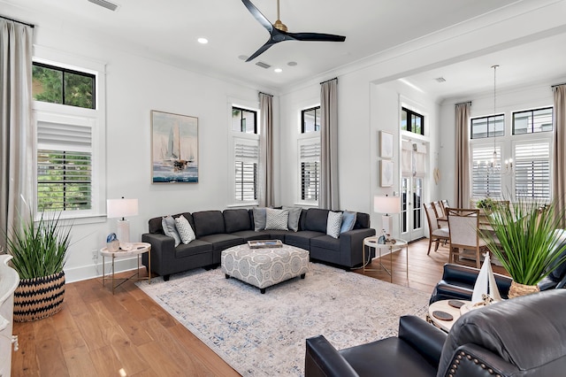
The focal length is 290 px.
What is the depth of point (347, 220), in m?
5.012
